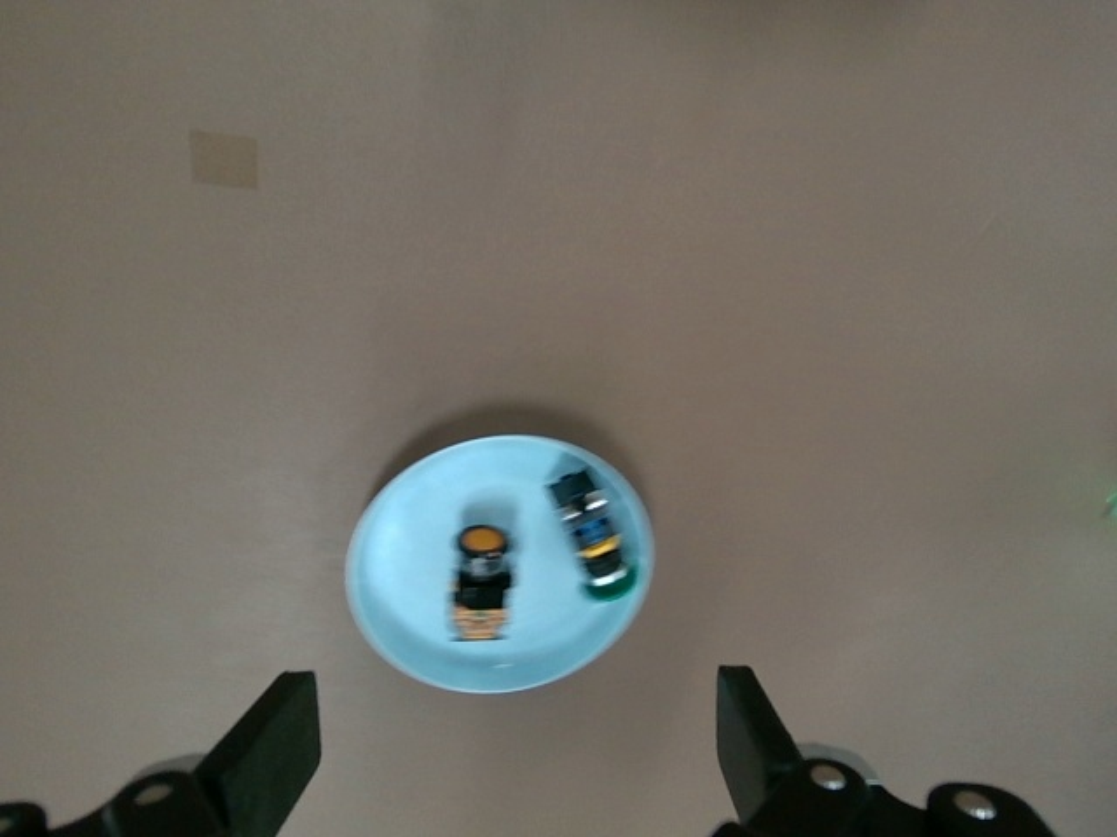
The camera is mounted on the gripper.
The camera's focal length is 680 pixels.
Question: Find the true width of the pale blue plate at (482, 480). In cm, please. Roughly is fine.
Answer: Just about 19 centimetres.

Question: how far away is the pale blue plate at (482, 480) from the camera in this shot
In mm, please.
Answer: I'd estimate 409 millimetres.

